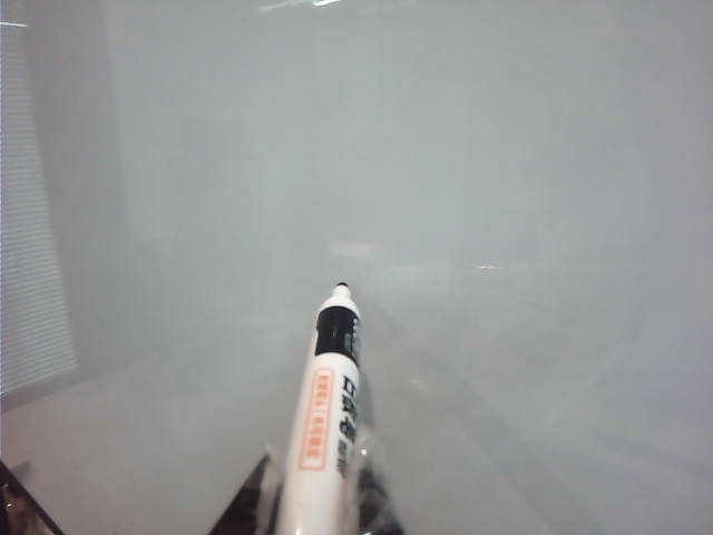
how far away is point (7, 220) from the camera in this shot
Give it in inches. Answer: 17.6 in
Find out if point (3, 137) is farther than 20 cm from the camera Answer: Yes
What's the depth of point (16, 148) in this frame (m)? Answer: 0.434 m
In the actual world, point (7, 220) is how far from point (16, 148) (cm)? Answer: 6.4 cm
